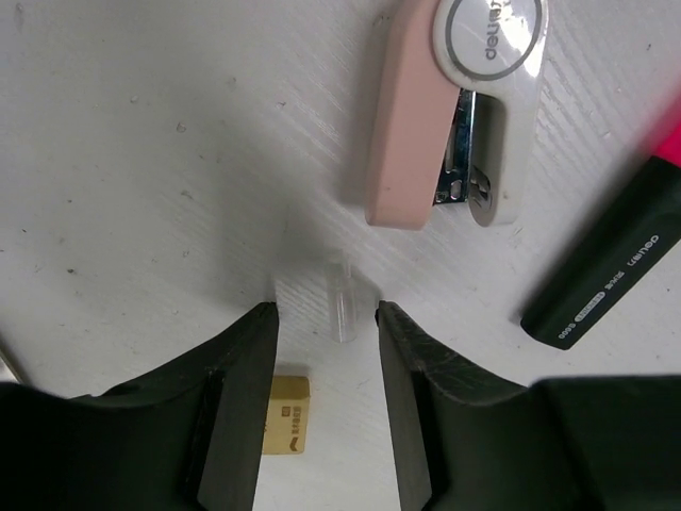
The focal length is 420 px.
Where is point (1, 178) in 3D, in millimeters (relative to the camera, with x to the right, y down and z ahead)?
(-99, -24, 120)

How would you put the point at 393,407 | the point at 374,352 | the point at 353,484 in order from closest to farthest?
1. the point at 393,407
2. the point at 374,352
3. the point at 353,484

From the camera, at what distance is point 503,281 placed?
155 millimetres

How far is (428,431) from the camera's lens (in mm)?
62

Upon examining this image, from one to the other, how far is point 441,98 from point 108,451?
0.306ft

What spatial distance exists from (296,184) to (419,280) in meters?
0.056

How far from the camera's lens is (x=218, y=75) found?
11.2 centimetres

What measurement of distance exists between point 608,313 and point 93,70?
19.7 centimetres

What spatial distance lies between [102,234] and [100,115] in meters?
0.037

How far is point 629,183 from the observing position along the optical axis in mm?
136

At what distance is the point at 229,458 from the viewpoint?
0.088 metres

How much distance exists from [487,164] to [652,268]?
0.099m

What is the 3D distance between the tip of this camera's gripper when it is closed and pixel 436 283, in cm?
4.1

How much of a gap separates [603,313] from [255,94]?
0.142 metres

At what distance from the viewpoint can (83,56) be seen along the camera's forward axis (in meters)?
0.107

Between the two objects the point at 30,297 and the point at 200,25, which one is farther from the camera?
the point at 30,297

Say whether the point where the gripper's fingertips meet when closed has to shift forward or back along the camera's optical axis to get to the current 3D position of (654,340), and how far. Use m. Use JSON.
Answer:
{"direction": "forward", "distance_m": 0.028}

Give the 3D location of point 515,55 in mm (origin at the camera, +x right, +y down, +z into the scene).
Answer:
(38, -46, 92)

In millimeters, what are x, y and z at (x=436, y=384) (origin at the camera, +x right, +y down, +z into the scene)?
(16, 21, 72)

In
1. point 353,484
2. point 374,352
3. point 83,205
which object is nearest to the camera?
point 83,205

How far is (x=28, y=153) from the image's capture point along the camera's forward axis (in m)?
0.117

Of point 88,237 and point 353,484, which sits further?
point 353,484

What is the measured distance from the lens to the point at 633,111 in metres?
0.128

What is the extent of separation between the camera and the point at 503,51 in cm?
9.1

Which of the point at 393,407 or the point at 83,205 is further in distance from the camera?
the point at 83,205

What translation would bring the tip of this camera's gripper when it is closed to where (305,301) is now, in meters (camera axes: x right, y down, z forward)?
(-0.008, -0.002, 0.001)

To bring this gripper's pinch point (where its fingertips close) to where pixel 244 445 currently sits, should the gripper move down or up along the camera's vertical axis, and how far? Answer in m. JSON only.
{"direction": "down", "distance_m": 0.028}
